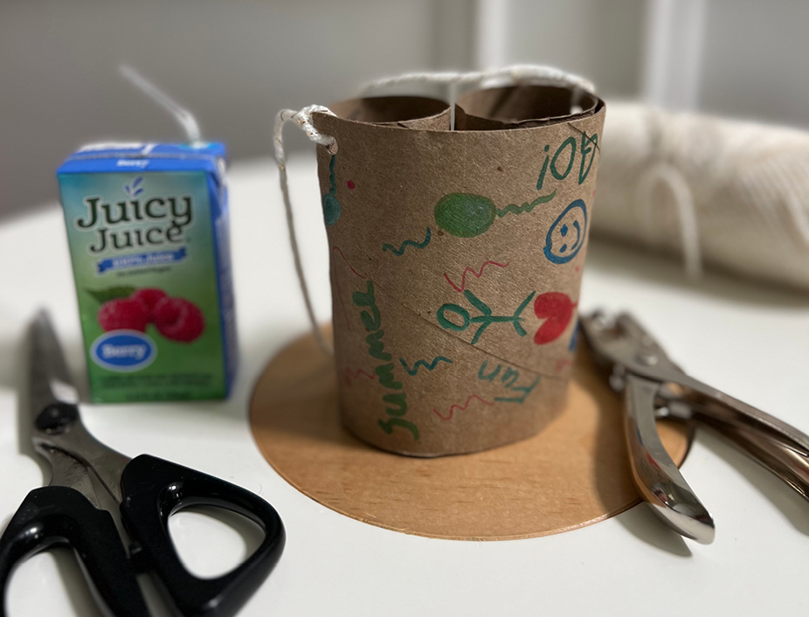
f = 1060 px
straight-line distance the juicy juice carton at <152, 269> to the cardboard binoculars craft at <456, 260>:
11.7 centimeters
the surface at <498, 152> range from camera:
32.0 centimeters
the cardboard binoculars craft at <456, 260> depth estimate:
33.1 centimeters
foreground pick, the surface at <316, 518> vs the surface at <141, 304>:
the surface at <316, 518>
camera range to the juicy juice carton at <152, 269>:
37.8 centimeters
